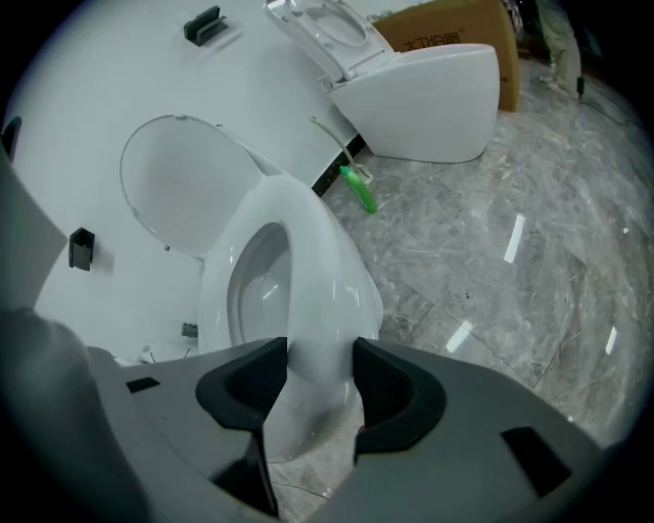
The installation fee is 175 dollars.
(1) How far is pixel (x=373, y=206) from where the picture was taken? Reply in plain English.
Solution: Its depth is about 61.2 cm.
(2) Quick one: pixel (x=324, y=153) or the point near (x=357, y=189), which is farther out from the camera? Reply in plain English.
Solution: My answer is pixel (x=324, y=153).
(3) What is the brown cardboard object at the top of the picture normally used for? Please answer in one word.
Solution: Packaging
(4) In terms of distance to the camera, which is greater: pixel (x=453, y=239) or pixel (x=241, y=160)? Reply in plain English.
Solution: That would be pixel (x=453, y=239).
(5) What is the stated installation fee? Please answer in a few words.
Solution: 175 dollars
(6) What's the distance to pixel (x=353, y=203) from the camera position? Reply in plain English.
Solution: Roughly 73.0 cm.
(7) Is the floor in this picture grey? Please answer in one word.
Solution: Yes
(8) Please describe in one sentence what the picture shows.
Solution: A fisheye view shows a gripper with black fingertips in front of an open white toilet, with a second white toilet, a green bottle and a cardboard box nearby on a grey marble-patterned floor.
